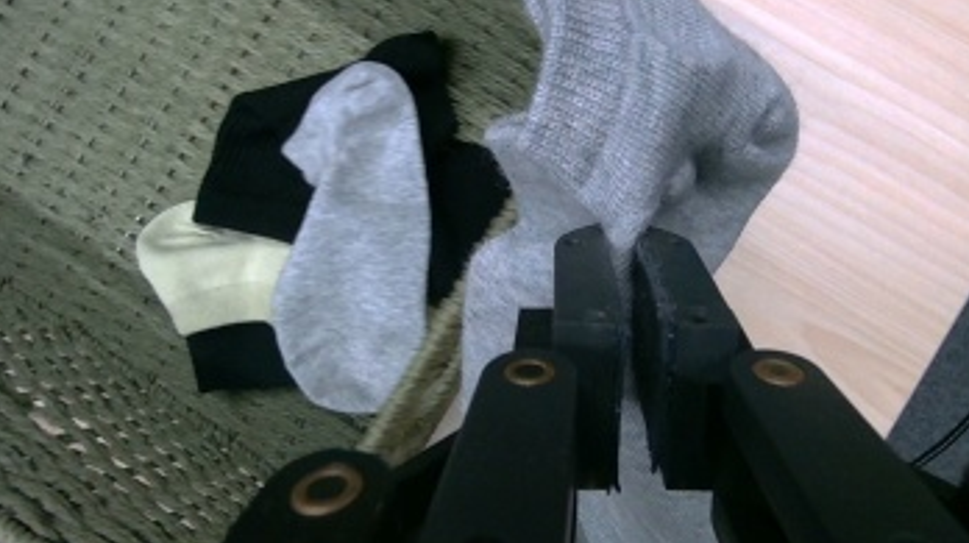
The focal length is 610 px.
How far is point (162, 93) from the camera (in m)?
0.31
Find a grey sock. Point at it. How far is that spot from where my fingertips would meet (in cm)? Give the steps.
Where the fingertips would meet: pixel (612, 274), depth ≈ 11.2 cm
Grey sock: pixel (349, 293), depth ≈ 26.3 cm
Ahead = object depth − fingertip depth = 26.3 − 11.2 = 15.1 cm
Right of the fingertips ≈ -10.2 cm
Down from the fingertips ≈ 1.7 cm
Distance = √(ahead² + right² + down²) = √(15.1² + (-10.2)² + 1.7²) = 18.3 cm
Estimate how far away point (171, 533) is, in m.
0.22
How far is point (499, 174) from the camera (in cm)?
28.0
